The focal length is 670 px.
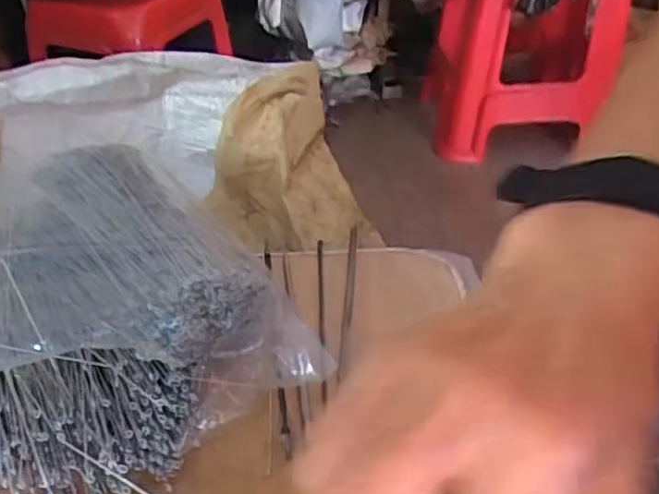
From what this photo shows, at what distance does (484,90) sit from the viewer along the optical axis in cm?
167.6

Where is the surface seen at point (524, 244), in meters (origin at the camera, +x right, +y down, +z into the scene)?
(0.068, 0.000, 0.250)

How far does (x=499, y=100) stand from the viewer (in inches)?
65.29

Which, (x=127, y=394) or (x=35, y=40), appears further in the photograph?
(x=35, y=40)

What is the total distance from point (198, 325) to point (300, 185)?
0.634 ft

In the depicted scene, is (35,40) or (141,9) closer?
(141,9)

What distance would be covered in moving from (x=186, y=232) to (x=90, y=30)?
113.7 centimetres

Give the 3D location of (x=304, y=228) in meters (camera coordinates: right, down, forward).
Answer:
(-0.018, -0.012, 0.453)

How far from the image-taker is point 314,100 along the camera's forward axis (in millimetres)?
475

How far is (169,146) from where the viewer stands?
0.54 m

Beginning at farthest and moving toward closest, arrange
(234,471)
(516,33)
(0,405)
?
(516,33) → (234,471) → (0,405)

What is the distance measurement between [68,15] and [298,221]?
106.9 centimetres

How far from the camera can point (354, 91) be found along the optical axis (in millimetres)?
2026

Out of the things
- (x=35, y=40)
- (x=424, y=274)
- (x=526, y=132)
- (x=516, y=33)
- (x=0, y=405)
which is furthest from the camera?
(x=516, y=33)

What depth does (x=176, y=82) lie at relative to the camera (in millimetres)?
513

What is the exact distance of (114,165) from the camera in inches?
15.79

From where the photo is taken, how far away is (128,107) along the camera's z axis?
1.747 ft

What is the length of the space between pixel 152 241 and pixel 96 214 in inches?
1.84

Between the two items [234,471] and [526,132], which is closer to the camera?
[234,471]

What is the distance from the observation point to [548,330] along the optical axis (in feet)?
0.69

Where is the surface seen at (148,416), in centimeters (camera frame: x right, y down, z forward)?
(-7.9, 7.4, 28.1)

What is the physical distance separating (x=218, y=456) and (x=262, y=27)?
5.399 ft

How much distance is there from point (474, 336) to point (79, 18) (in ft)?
4.22
